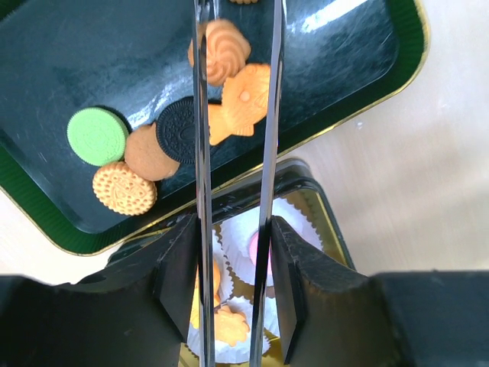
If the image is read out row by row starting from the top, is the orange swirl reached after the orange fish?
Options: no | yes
no
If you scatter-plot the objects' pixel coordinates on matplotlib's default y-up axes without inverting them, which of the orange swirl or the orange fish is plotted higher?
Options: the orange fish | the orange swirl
the orange fish
